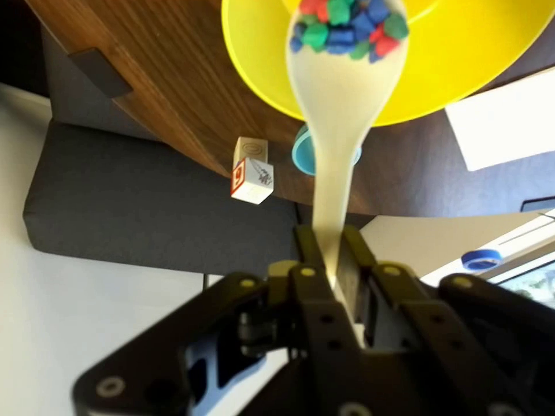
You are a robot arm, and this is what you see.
Is the white spoon at pixel 335,124 further back in the scene than pixel 508,256?
nope
Is pixel 75,280 further back in the scene than pixel 384,305?
yep
Is pixel 354,112 further back in the scene than pixel 92,291?
nope
